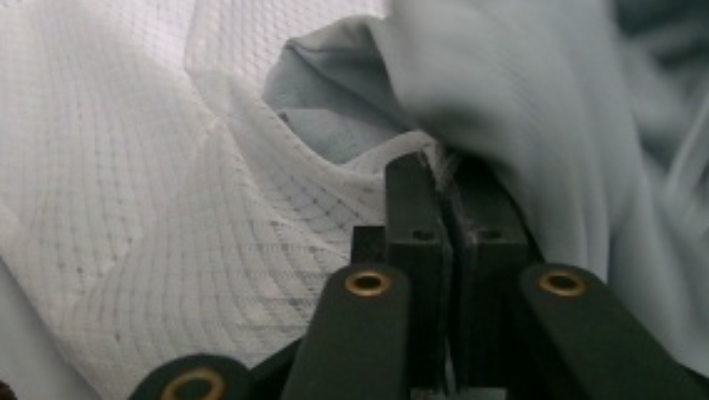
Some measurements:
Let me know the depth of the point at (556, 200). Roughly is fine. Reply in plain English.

The camera is separated from the point at (556, 200) by 4 inches.

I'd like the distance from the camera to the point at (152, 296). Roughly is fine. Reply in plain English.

The depth at the point at (152, 296) is 7 inches.

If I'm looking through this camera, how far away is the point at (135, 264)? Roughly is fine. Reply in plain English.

The range from the camera to the point at (135, 264) is 7 inches.

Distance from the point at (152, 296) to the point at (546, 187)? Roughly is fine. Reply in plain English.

The distance from the point at (546, 187) to the point at (152, 296) is 5 inches.

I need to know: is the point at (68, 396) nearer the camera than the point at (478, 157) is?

no

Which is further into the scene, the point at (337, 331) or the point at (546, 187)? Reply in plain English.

Between the point at (337, 331) and the point at (546, 187), the greater distance from the camera belongs to the point at (546, 187).

